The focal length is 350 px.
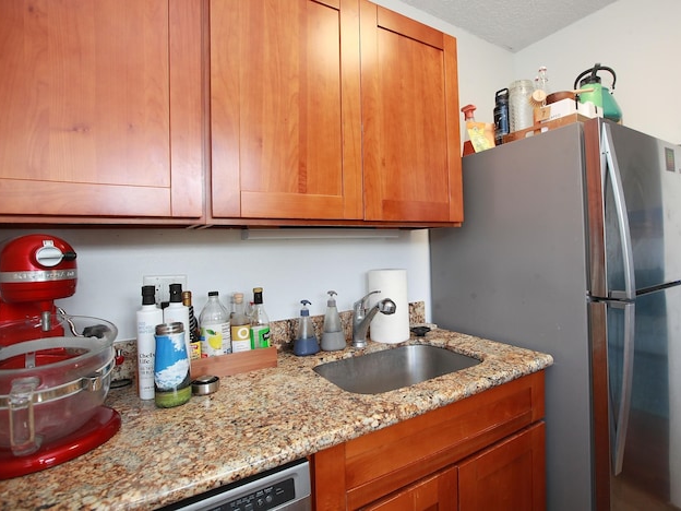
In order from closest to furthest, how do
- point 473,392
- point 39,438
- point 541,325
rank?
point 39,438 → point 473,392 → point 541,325

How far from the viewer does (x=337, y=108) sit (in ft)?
3.70

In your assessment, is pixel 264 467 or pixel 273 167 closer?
pixel 264 467

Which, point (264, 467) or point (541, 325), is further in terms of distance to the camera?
point (541, 325)

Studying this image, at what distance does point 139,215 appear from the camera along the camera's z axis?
33.5 inches

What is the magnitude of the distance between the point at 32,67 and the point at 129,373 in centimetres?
85

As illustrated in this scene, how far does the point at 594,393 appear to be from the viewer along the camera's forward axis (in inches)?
46.0

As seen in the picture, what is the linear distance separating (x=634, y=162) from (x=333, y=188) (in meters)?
1.05

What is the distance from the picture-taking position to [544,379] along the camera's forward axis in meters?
1.26

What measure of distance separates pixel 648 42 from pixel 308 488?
2383mm

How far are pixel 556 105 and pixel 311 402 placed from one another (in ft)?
4.51

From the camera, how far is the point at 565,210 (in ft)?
3.95

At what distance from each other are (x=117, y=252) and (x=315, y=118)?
2.48ft

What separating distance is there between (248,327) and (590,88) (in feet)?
5.70

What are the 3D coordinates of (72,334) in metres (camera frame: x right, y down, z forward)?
(-0.68, 0.20, 0.89)

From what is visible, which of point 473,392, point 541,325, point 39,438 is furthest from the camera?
point 541,325

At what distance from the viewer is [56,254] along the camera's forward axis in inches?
30.8

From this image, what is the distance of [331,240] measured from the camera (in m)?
1.53

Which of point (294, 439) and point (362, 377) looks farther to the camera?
point (362, 377)

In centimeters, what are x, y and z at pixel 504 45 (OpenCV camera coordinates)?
(100, -128, 214)

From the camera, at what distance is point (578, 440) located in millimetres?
1191

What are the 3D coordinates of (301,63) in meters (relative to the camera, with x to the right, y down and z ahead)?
(-0.12, -0.59, 1.07)

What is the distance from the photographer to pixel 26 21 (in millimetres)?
739
